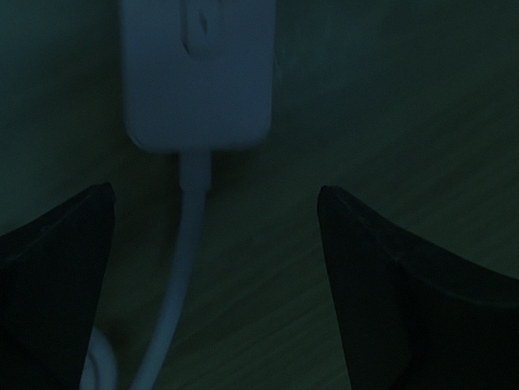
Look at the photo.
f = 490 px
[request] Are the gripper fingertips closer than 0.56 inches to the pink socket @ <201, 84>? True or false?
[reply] false
